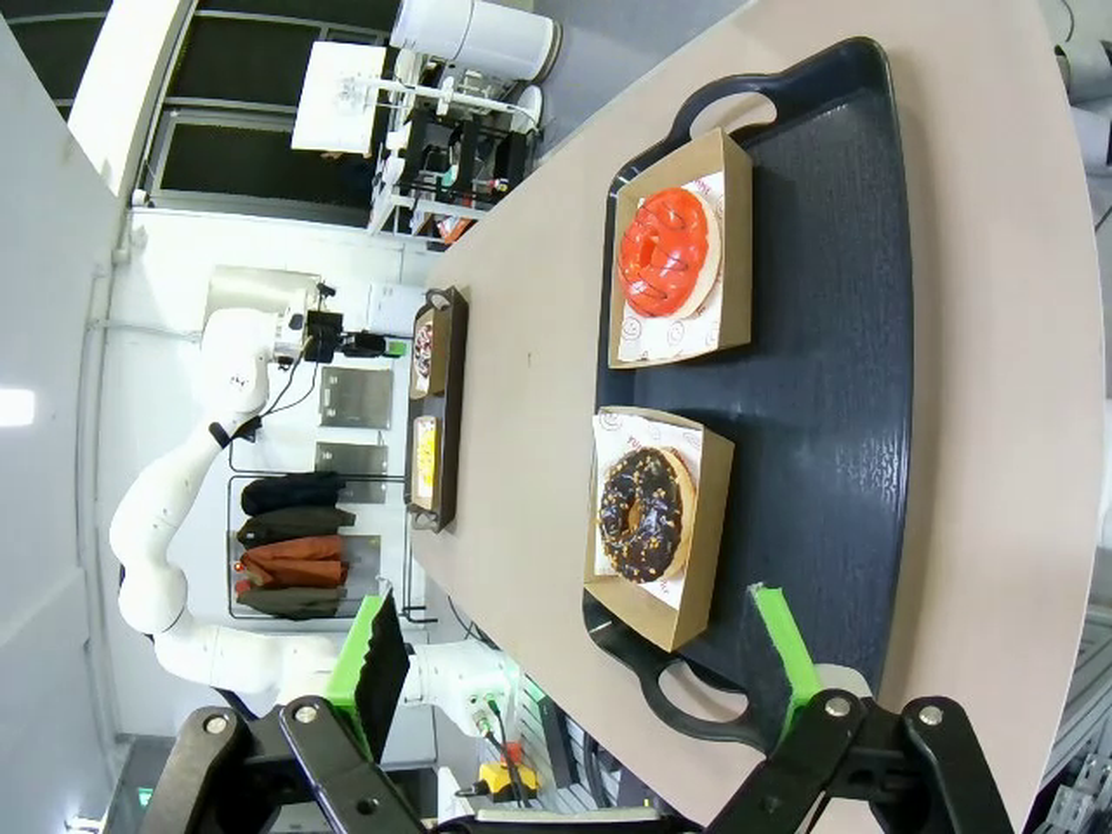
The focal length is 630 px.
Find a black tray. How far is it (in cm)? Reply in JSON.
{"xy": [812, 400], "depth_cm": 33.0}
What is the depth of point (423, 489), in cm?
102.9
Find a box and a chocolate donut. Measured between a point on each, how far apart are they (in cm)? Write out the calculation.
Box: pixel (662, 624), depth ≈ 39.5 cm
Chocolate donut: pixel (647, 504), depth ≈ 41.7 cm
Difference across the image ≈ 7.8 cm
Depth difference = 41.7 - 39.5 = 2.2 cm
Straight-line distance = √(difference across the image² + depth difference²) = √(7.8² + 2.2²) = 8.1 cm
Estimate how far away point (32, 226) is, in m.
2.260
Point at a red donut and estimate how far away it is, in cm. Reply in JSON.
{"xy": [669, 252], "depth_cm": 40.4}
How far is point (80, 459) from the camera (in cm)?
323.3
